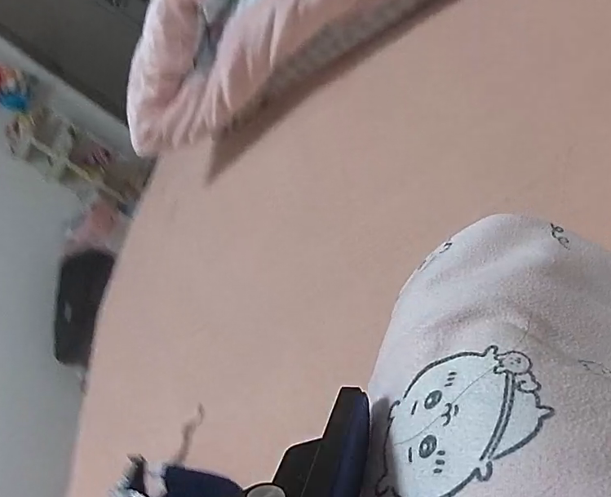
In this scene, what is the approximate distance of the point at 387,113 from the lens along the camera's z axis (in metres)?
0.580

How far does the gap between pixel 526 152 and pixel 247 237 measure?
0.432 m

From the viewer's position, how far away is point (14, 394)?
1.758 meters

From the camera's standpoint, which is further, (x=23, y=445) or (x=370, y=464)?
(x=23, y=445)

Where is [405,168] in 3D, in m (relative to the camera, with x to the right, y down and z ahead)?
(0.099, -0.081, 0.496)

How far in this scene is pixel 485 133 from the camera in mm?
425

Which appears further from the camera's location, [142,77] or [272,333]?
[142,77]

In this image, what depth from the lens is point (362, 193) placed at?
53.4cm

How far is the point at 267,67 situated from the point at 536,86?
1.456 ft

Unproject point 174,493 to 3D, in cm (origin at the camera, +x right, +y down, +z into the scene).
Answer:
(-16.3, 26.9, 51.1)

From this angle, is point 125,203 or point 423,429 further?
point 125,203

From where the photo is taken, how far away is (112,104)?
2663mm

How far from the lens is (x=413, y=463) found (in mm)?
87

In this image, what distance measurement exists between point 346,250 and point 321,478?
429 millimetres

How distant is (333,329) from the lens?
46.3cm

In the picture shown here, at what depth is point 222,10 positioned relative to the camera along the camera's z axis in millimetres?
726

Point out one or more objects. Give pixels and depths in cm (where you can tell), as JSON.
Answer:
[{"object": "cloth", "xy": [596, 357]}, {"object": "dark blue garment", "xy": [181, 487], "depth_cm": 50.9}]

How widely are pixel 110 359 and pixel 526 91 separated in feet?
2.985
